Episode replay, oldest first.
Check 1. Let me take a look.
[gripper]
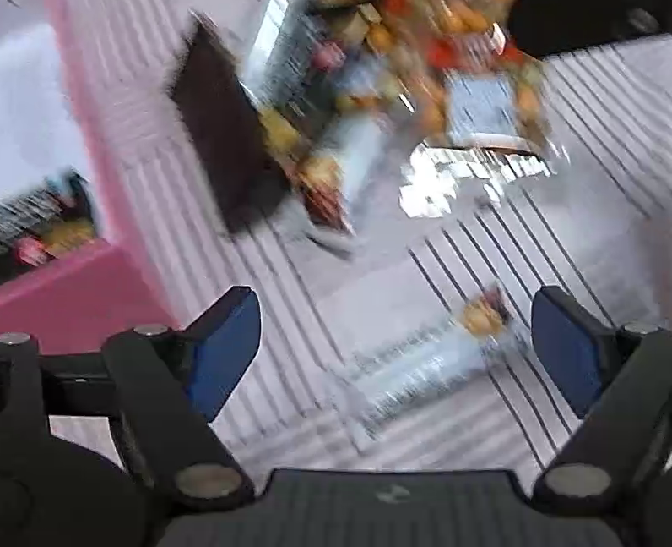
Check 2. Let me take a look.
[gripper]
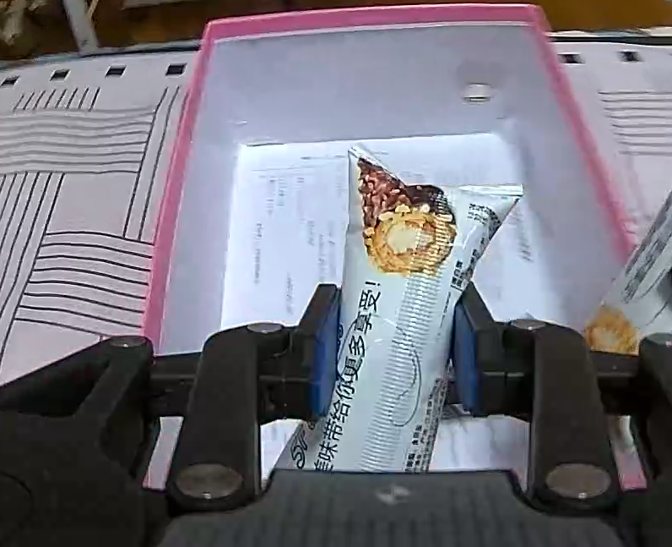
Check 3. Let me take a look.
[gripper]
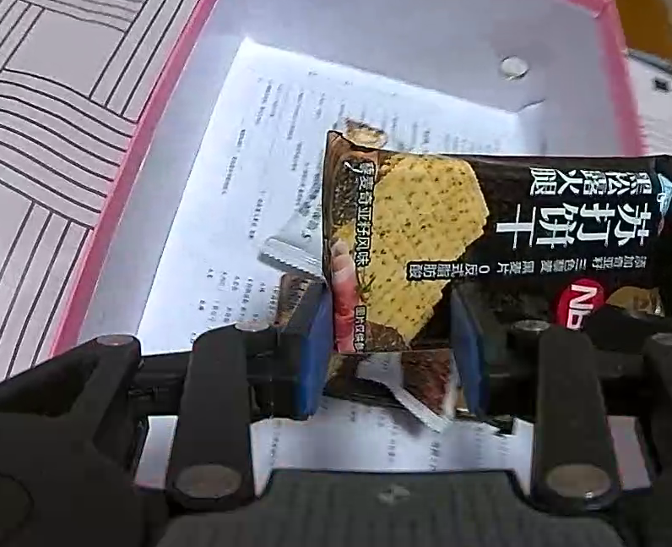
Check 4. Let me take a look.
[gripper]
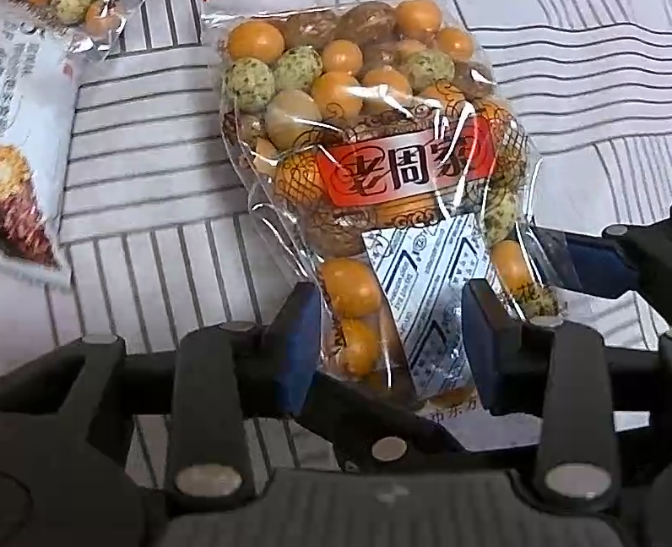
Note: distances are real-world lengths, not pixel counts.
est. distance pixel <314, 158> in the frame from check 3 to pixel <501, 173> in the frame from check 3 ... 19.9 cm
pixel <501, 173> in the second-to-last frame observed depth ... 16.3 cm
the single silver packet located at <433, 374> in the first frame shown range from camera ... 31.2 cm
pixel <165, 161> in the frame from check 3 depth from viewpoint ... 25.8 cm
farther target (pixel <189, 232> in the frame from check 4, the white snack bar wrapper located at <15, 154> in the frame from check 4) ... Pixel <189, 232> in the frame from check 4
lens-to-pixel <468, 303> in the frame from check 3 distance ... 13.8 cm
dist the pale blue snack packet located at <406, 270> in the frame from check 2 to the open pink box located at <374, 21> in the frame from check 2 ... 27.8 cm
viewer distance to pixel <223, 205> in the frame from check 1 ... 34.2 cm
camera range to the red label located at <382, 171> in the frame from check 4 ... 17.1 cm
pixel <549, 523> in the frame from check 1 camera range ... 5.8 cm
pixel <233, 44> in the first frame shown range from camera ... 40.6 cm
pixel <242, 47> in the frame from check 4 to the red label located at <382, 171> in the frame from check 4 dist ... 6.0 cm
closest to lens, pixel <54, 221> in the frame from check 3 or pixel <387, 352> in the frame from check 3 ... Pixel <387, 352> in the frame from check 3
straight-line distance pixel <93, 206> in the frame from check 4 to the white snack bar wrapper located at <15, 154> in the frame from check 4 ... 3.7 cm
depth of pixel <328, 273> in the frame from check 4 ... 17.0 cm
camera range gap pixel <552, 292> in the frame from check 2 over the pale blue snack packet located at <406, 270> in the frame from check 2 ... 23.1 cm
